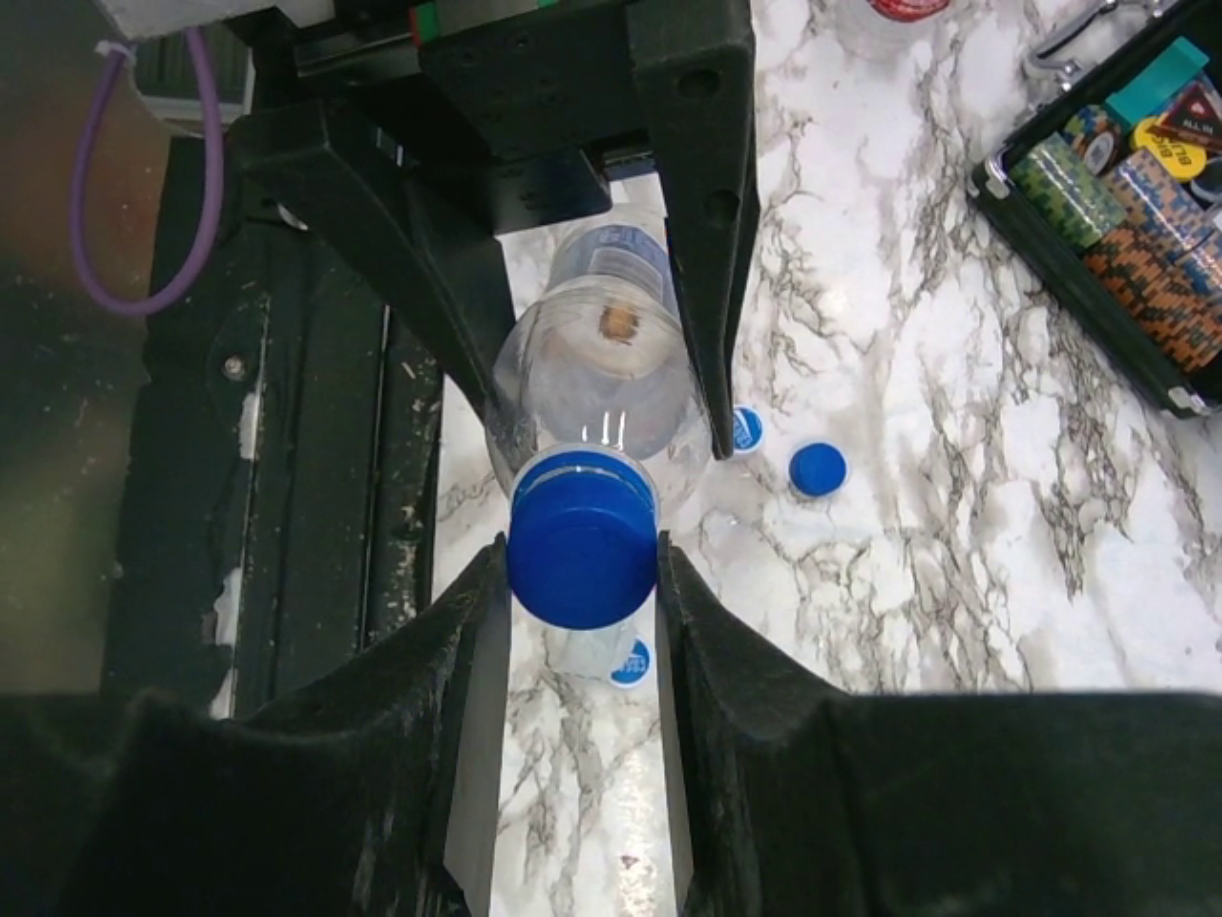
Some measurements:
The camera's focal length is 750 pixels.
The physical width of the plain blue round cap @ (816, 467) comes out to 33 mm.
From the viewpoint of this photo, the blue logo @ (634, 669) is 390 mm away.
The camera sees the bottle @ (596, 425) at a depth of 172 mm.
